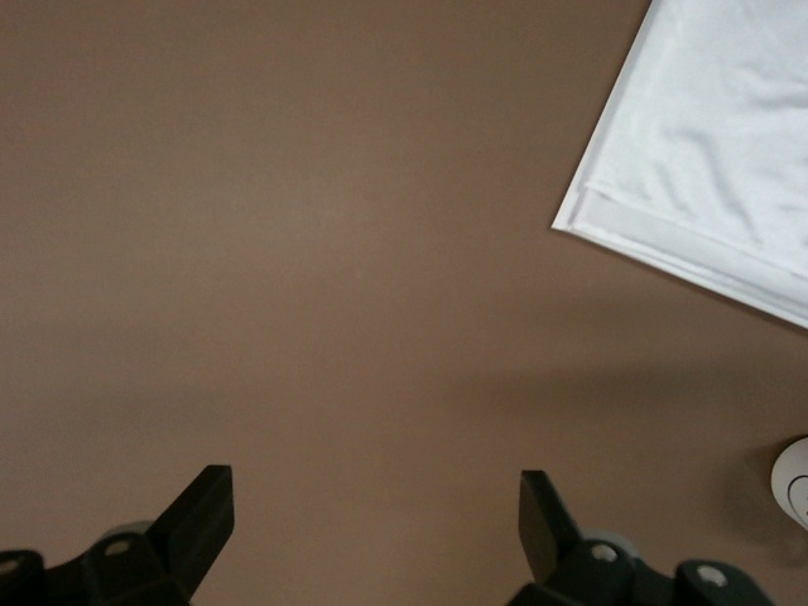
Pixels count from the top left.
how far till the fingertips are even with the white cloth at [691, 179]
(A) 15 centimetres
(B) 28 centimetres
B
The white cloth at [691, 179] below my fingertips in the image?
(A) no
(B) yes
A
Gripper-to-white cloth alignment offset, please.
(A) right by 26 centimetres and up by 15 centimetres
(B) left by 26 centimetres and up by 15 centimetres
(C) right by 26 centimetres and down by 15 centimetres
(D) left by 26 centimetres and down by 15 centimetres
A
